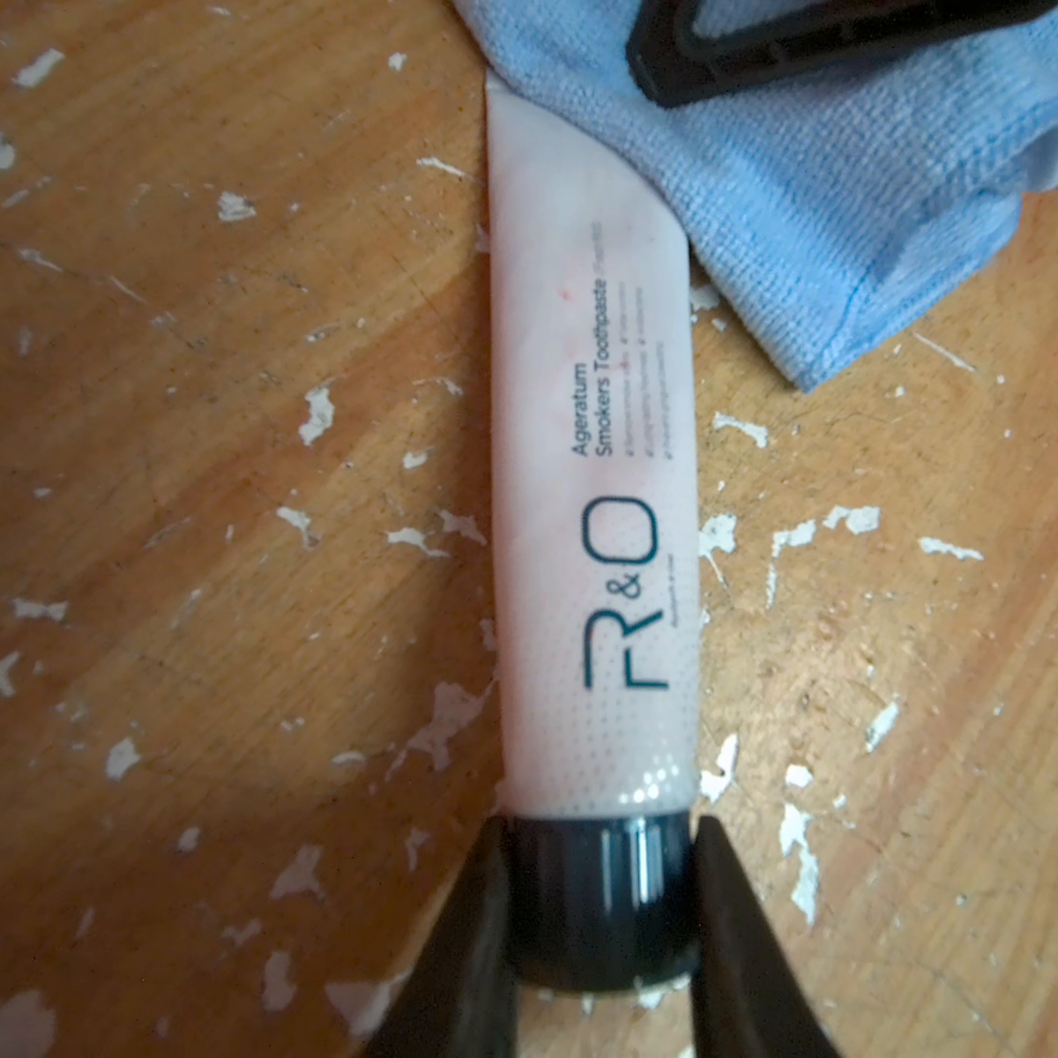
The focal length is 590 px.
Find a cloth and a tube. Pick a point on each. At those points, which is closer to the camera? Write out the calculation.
Cloth: at (843, 200), depth ≈ 12.8 cm
Tube: at (592, 458), depth ≈ 10.2 cm
Depths: 10.2 < 12.8
Closer to the camera: tube
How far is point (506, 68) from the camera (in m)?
0.135
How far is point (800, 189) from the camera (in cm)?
13.1
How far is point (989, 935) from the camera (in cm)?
13.3
